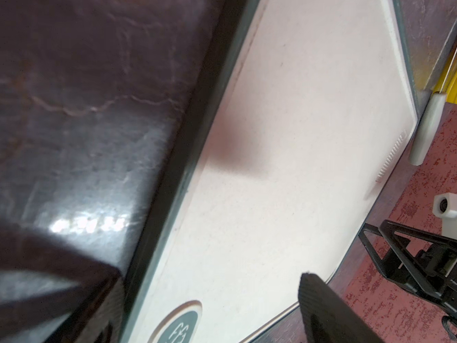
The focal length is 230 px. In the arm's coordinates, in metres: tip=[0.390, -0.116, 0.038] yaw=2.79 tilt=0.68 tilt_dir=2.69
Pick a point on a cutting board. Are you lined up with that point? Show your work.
Cutting board: at (295, 129)
Spot straight below the gripper: (186, 252)
Gap right in the picture ≈ 0.068 m
Gap up in the picture ≈ 0.041 m
Picture right, in the arm's axes = (cos(yaw), sin(yaw)) = (cos(2.79), sin(2.79)) = (-0.939, 0.344)
Picture up, in the arm's axes = (-sin(yaw), cos(yaw)) = (-0.344, -0.939)
Move = gap right × picture right + gap up × picture up = 0.068 × (-0.939, 0.344) + 0.041 × (-0.344, -0.939) = (-0.078, -0.015) m
New position = tip + move = (0.390, -0.116) + (-0.078, -0.015) = (0.312, -0.131) m
Distance to move = √((-0.078)² + (-0.015)²) = 0.079 m
Lined up (within 0.02 m)? 0.079 ≥ 0.02, so no
